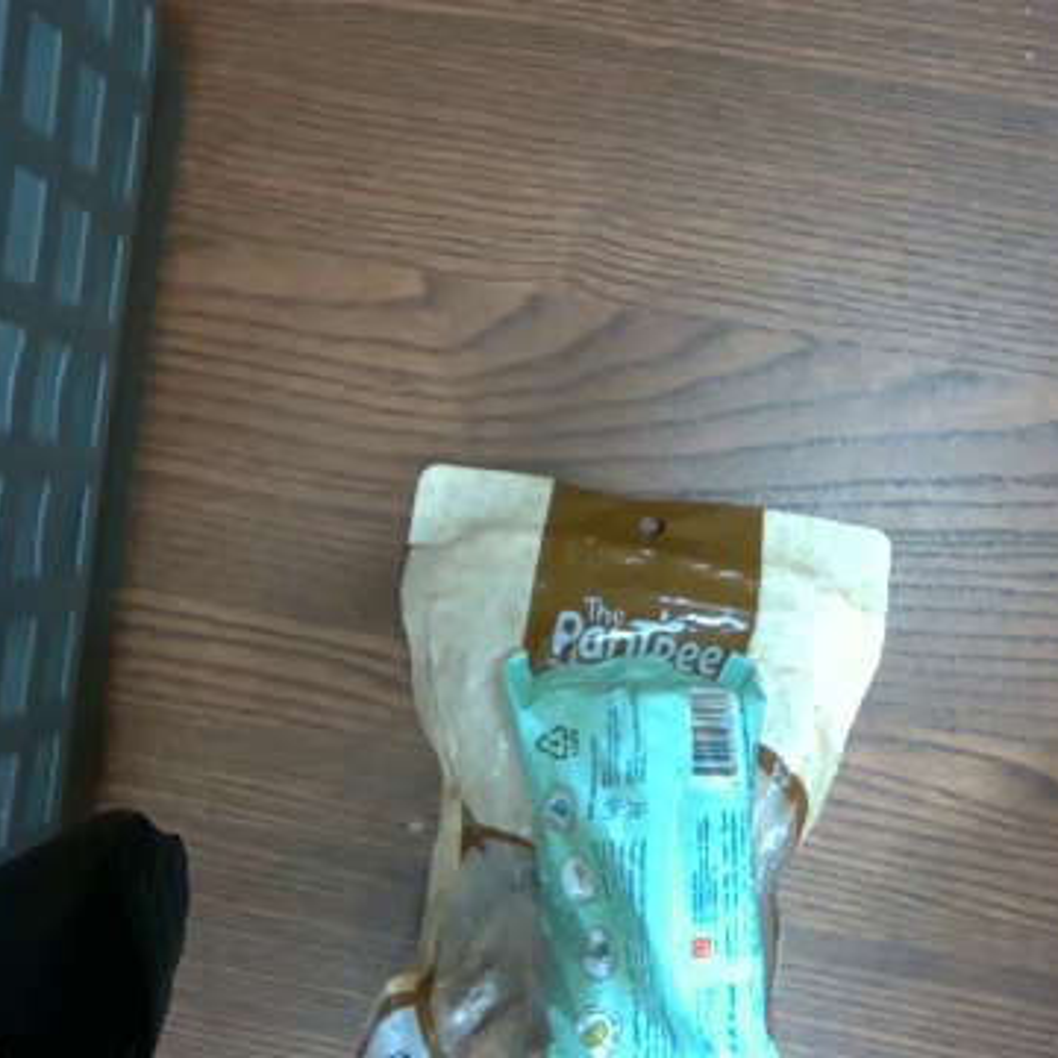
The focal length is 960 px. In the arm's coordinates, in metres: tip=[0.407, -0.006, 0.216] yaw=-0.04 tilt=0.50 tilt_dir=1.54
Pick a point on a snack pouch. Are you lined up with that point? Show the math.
Snack pouch: at (642, 780)
Spot straight below the gripper: (629, 673)
Gap right in the image ≈ 0.004 m
Gap up in the image ≈ -0.028 m
Image right, in the arm's axes = (cos(yaw), sin(yaw)) = (cos(-0.04), sin(-0.04)) = (0.999, -0.040)
Image up, in the arm's axes = (-sin(yaw), cos(yaw)) = (0.040, 0.999)
Move = gap right × image right + gap up × image up = 0.004 × (0.999, -0.040) + (-0.028) × (0.040, 0.999) = (0.003, -0.028) m
New position = tip + move = (0.407, -0.006) + (0.003, -0.028) = (0.410, -0.034) m
Distance to move = √(0.003² + (-0.028)²) = 0.028 m
Lined up (within 0.02 m)? 0.028 ≥ 0.02, so no
